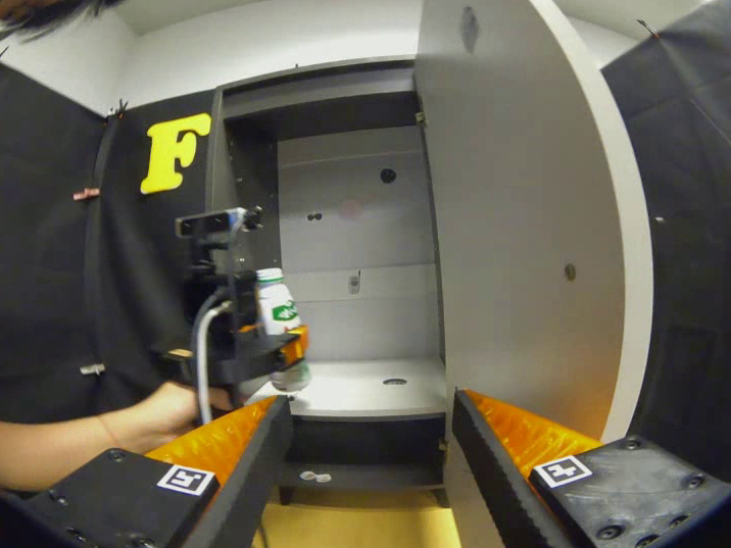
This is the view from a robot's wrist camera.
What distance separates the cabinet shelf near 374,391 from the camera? 57.7 cm.
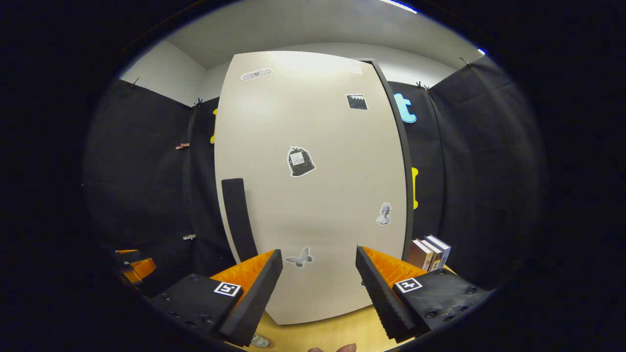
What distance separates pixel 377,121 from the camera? 32.5 cm.
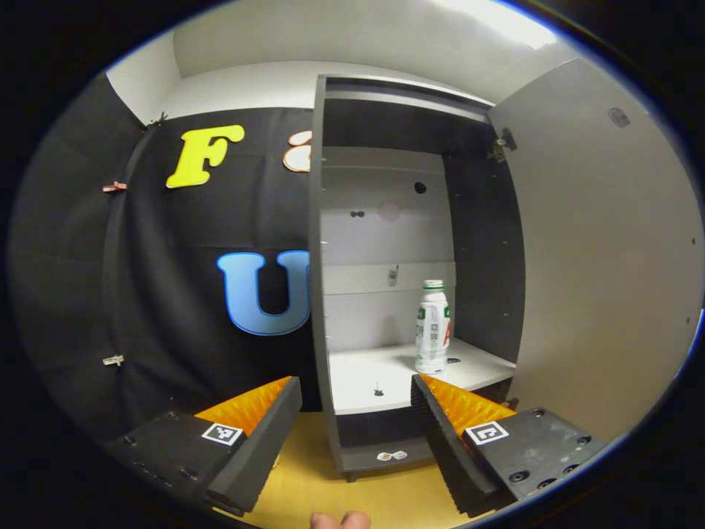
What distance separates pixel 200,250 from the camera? 62.1 cm.
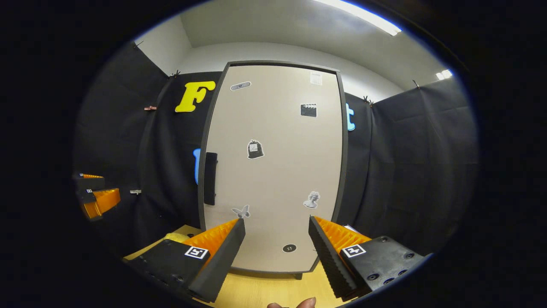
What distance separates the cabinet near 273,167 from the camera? 33.4 cm.
